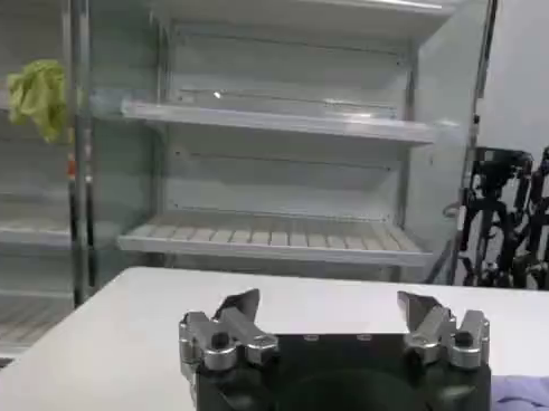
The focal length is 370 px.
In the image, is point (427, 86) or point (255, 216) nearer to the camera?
point (427, 86)

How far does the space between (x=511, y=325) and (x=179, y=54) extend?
4.258ft

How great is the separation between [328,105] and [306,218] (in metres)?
0.43

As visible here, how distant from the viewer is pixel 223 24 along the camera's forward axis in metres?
1.32

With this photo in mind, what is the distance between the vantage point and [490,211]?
114.8 centimetres

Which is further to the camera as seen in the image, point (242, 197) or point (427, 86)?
point (242, 197)

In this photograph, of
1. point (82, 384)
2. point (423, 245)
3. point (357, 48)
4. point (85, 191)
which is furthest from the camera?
point (357, 48)

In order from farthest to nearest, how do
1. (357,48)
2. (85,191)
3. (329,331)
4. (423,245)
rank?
(357,48) → (423,245) → (85,191) → (329,331)

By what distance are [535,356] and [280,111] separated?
112.2cm

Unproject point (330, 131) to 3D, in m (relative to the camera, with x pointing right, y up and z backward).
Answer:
(0.157, 0.204, -1.008)

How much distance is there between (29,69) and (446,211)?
3.817ft

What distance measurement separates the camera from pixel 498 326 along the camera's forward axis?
52.8 centimetres

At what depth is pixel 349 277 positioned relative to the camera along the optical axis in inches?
55.66

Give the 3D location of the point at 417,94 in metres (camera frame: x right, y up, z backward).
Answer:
(0.515, 0.399, -1.282)

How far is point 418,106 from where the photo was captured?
49.74 inches

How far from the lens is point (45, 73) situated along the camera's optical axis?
0.99 metres

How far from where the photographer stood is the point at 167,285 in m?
0.63

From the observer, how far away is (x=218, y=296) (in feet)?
1.96

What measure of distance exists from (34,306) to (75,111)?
86.2cm

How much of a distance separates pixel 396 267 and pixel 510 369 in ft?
3.24

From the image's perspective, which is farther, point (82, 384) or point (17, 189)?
point (17, 189)

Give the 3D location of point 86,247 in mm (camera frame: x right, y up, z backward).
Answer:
(-470, -106, -974)

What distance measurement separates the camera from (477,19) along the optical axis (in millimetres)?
886
